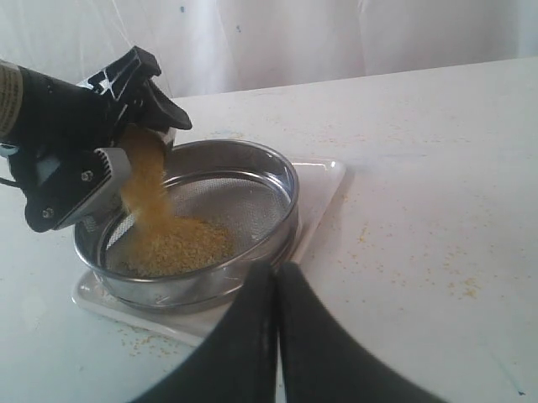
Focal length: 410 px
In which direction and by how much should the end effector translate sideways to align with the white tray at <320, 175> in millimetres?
61 mm to the right
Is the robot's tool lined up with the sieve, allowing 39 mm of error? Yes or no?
no
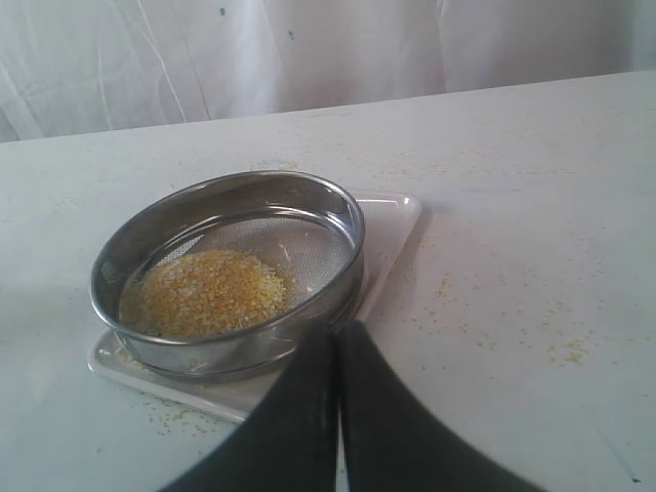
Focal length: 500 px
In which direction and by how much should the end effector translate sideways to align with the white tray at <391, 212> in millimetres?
62 mm to the right
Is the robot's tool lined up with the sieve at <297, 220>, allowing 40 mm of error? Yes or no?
no
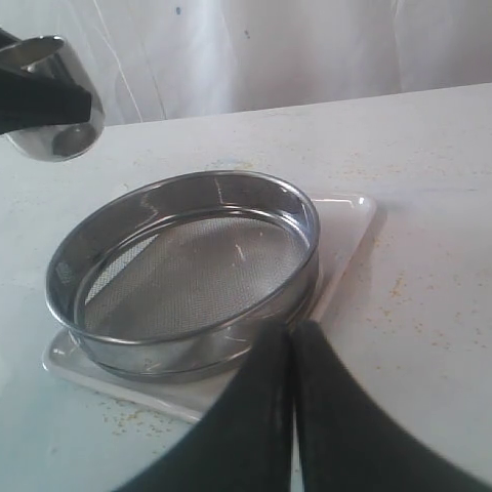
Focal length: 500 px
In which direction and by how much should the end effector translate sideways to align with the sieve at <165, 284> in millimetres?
96 mm to the left
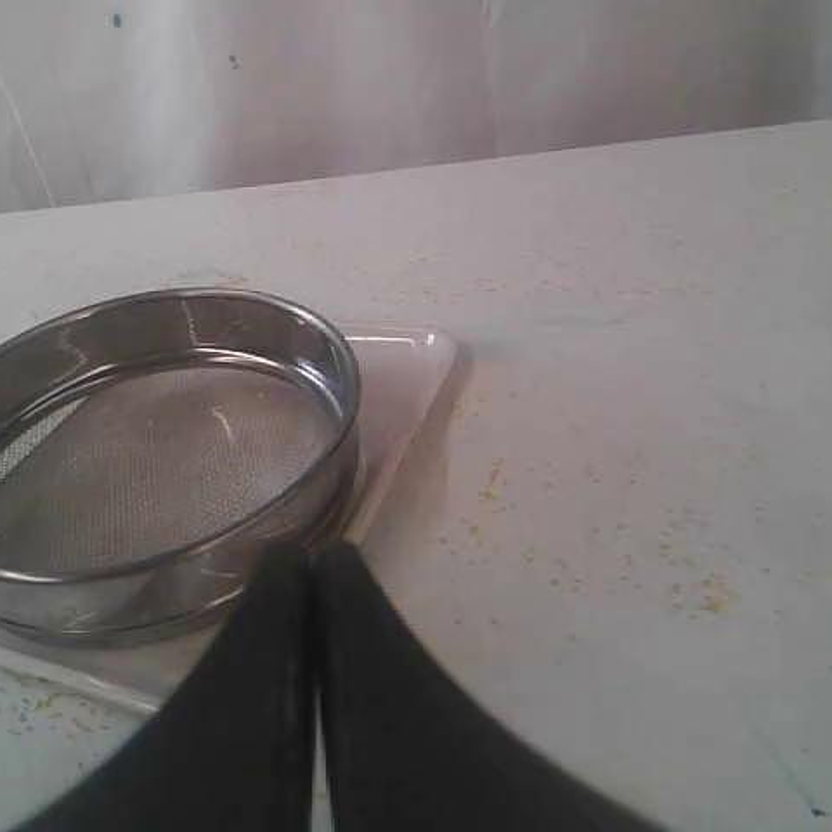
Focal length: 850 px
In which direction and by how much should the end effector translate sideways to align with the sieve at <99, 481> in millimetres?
96 mm to the left
